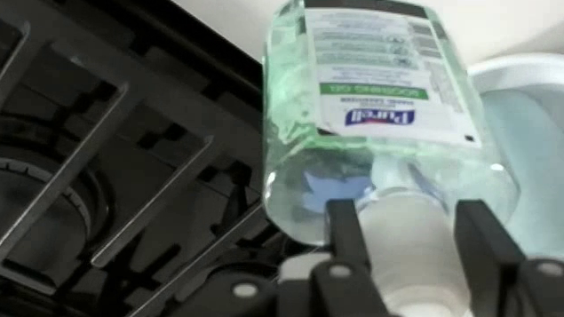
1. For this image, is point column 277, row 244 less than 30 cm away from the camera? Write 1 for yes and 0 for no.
0
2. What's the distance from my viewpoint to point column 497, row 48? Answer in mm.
around 343 mm
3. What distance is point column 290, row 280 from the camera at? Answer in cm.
around 13.2 cm
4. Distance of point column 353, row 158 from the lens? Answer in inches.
around 6.6 in
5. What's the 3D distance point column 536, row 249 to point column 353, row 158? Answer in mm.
around 128 mm
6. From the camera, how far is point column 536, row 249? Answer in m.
around 0.258 m
